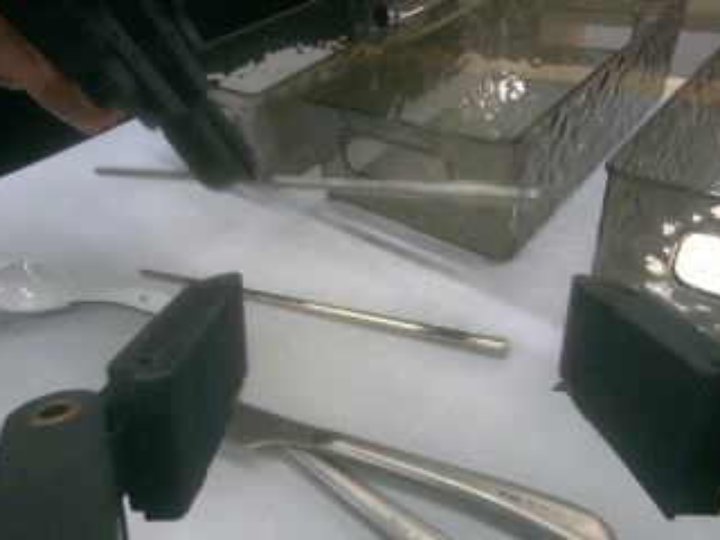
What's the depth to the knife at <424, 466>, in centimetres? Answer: 19.2 cm
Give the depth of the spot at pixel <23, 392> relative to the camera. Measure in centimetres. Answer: 26.5 cm
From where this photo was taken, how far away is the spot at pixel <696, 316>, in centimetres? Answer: 20.9 cm
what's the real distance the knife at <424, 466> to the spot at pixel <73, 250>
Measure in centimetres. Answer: 30.9 cm
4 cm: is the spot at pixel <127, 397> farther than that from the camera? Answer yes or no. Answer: yes
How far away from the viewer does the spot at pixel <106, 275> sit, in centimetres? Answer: 33.3 cm
